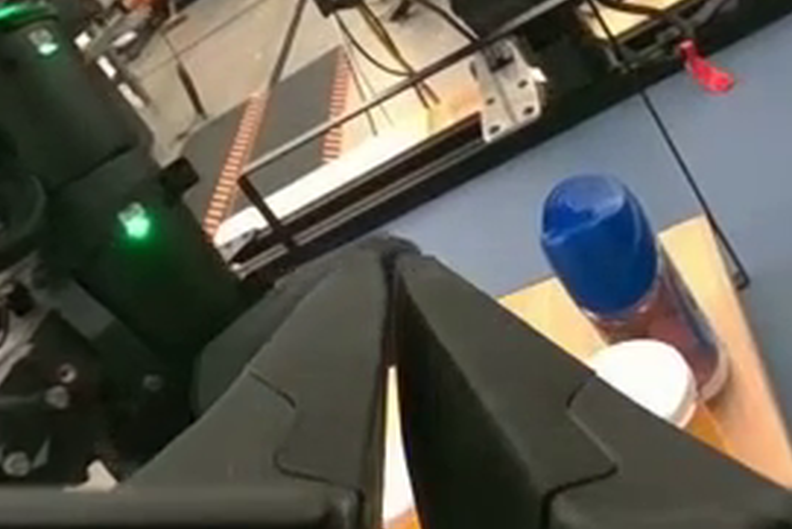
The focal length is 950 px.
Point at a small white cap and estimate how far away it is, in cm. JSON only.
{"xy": [641, 366], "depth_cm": 33.9}
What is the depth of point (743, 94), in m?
0.641
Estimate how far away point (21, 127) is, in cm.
27.0
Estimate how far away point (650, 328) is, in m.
0.371
